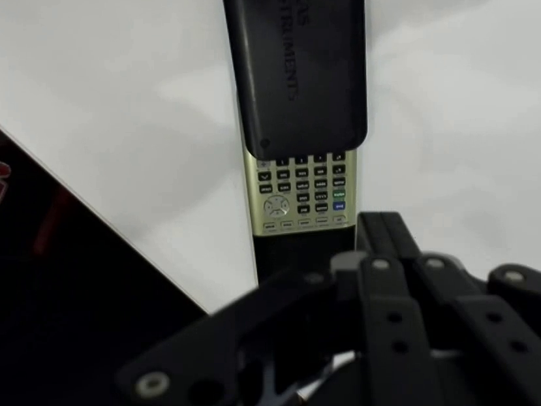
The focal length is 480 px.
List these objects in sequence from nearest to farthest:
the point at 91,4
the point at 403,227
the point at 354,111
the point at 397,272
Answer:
1. the point at 397,272
2. the point at 403,227
3. the point at 91,4
4. the point at 354,111

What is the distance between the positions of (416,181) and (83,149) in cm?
24.8

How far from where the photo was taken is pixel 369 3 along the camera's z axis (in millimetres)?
297

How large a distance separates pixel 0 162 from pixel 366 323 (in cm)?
52.0

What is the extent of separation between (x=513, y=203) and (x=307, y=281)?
33.7cm

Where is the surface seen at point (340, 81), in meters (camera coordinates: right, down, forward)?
(0.046, -0.079, 0.310)

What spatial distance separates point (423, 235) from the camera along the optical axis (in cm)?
40.4

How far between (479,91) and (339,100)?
0.346 feet

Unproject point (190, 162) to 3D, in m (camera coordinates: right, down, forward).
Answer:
(-0.058, -0.030, 0.350)

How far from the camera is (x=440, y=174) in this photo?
14.61 inches

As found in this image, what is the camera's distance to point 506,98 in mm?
339

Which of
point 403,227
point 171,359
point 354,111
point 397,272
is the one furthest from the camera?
point 354,111

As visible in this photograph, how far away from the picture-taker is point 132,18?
0.966 feet

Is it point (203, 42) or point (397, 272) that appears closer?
point (397, 272)

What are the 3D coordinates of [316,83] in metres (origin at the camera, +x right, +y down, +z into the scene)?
(0.030, -0.078, 0.308)

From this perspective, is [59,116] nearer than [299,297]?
No

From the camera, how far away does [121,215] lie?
370mm

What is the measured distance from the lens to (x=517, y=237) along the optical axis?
0.414 metres

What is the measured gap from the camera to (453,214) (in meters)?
0.394

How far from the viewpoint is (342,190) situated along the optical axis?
353mm

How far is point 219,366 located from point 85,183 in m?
0.293

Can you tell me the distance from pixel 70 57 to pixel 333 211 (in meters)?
0.207

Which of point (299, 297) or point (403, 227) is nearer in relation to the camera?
point (299, 297)
